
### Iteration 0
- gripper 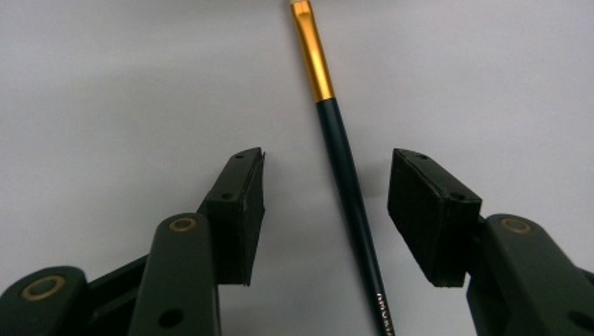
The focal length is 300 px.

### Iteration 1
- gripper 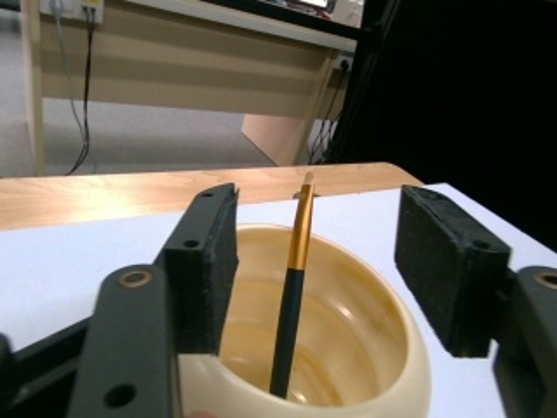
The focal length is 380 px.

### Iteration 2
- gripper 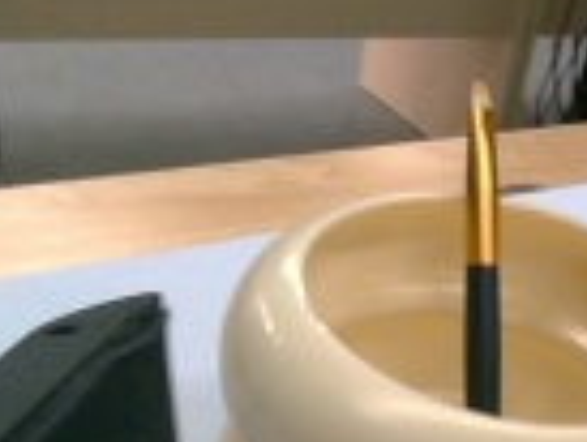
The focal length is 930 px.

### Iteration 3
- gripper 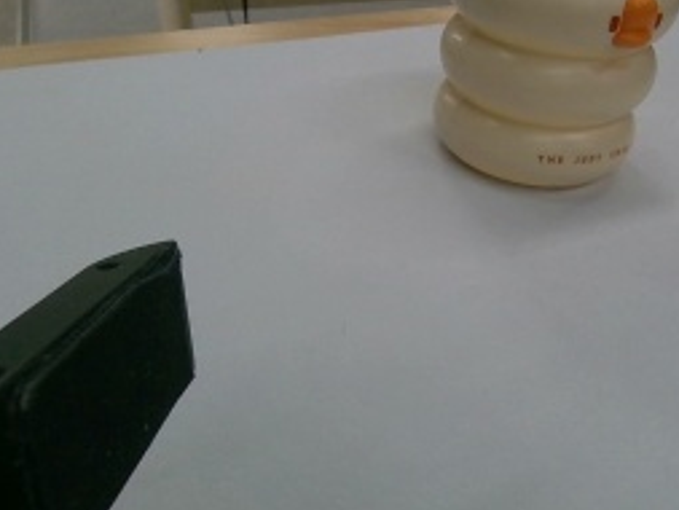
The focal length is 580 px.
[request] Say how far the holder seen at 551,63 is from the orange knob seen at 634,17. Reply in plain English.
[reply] Estimated: 35 mm.
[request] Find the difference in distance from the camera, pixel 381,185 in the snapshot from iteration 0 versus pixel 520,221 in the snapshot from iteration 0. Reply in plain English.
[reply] Depth difference is 46 mm.
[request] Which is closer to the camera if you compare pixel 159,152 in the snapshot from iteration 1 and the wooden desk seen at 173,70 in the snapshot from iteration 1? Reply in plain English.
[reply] Going with the wooden desk seen at 173,70 in the snapshot from iteration 1.
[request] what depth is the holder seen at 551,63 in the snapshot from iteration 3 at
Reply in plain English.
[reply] It's roughly 232 mm from the lens.
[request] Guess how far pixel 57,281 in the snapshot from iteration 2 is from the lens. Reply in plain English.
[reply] The camera is 333 mm from pixel 57,281 in the snapshot from iteration 2.
